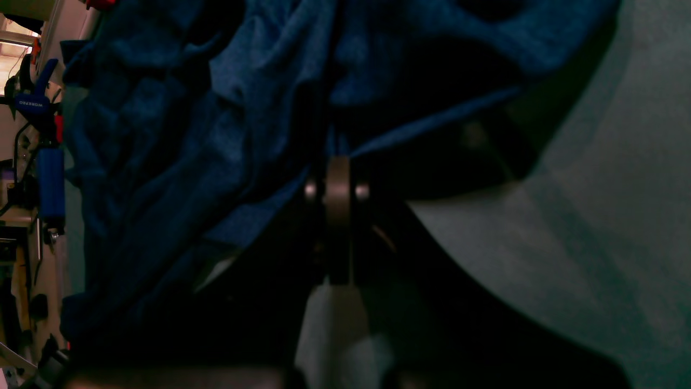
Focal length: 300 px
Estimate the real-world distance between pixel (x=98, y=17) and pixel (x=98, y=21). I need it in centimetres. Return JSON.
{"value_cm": 0.6}
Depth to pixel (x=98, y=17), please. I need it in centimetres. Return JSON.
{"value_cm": 40.3}
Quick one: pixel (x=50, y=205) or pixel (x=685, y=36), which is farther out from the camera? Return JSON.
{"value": "pixel (x=50, y=205)"}
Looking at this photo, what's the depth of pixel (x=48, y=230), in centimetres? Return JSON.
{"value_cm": 50.3}
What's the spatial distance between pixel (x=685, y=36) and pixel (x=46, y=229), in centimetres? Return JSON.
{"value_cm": 75.3}
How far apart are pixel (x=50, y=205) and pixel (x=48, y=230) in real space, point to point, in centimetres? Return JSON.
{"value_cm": 6.3}
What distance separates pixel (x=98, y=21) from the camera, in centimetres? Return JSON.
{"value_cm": 40.5}
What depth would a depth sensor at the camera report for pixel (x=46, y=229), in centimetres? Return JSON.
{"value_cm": 50.8}
